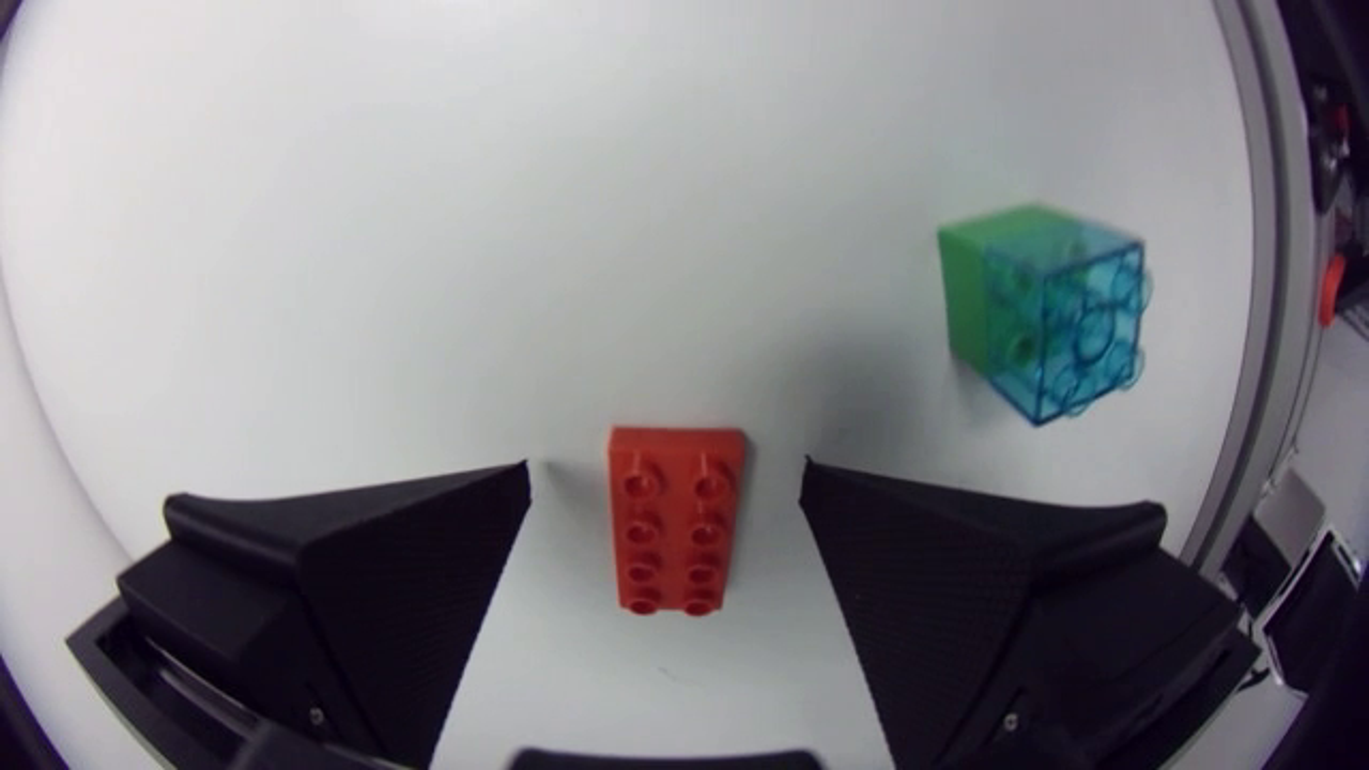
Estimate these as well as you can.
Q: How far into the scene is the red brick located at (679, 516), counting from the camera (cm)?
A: 11.3
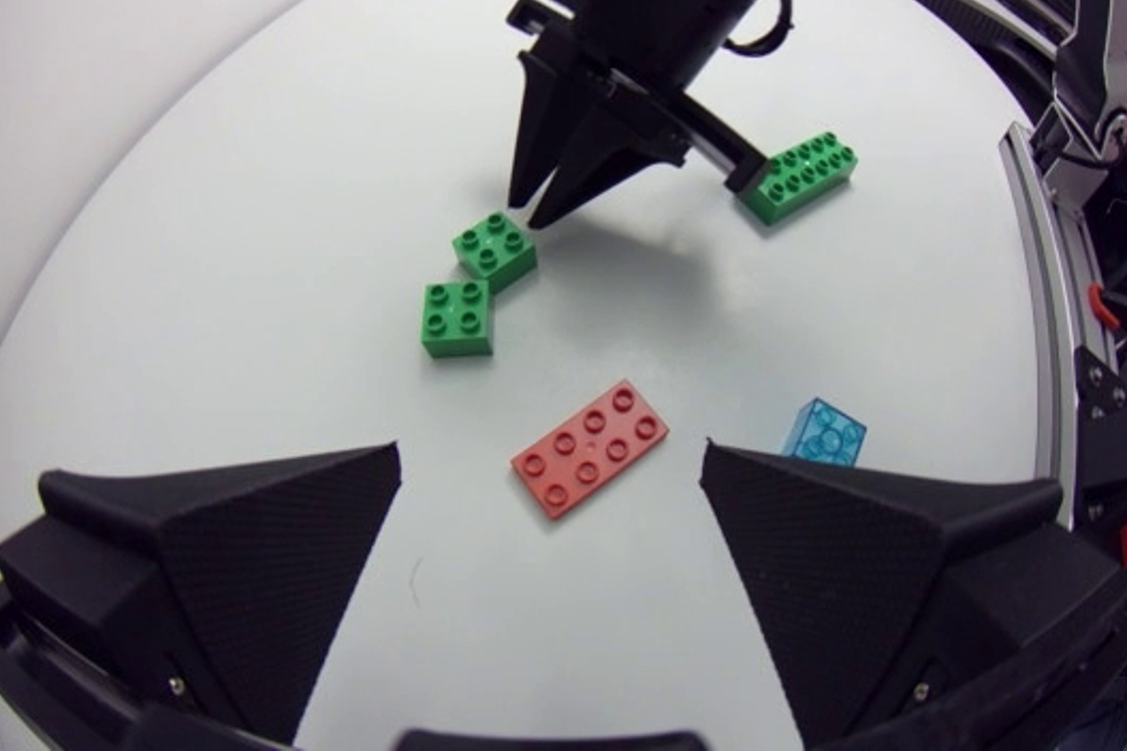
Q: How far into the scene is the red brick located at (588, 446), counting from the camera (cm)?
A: 20.0
